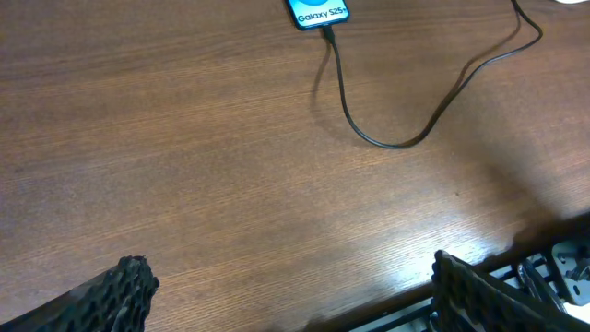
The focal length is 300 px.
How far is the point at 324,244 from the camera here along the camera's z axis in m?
0.32

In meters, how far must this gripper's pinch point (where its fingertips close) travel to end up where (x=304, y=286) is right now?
0.23

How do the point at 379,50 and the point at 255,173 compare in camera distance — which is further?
the point at 379,50

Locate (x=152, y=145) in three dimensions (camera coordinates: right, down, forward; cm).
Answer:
(-14.9, -2.2, 31.0)

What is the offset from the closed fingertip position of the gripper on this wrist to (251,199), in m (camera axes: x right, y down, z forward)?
(-0.046, 0.001, 0.221)

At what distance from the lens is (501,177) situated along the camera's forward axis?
1.269 ft

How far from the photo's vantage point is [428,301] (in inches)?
12.56

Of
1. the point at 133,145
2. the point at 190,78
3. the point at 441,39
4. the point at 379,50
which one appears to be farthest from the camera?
the point at 441,39

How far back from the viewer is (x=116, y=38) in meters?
0.33

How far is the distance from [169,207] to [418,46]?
1.243 feet

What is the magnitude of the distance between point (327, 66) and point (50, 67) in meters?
0.30

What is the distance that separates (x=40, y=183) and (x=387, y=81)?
15.66 inches

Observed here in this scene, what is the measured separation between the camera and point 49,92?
30.1 centimetres

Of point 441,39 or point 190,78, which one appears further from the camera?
point 441,39

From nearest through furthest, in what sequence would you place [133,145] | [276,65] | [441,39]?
[133,145], [276,65], [441,39]

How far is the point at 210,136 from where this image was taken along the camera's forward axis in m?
0.32

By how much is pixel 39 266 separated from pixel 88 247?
0.04 m

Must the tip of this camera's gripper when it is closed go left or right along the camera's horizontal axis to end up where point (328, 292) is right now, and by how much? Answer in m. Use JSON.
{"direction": "right", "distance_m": 0.035}

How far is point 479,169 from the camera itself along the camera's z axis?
0.38 metres

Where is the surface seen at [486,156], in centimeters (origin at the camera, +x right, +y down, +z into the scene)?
(25.0, -1.3, 39.0)

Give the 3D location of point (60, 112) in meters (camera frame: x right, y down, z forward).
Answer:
(-0.238, -0.055, 0.299)

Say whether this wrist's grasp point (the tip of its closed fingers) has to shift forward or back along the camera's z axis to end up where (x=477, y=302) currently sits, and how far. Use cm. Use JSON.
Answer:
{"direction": "back", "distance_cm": 2.1}

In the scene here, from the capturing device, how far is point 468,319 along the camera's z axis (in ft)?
0.26

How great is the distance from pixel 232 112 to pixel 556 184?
0.44 metres

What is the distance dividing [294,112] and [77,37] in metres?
0.25

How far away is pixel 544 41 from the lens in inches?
18.30
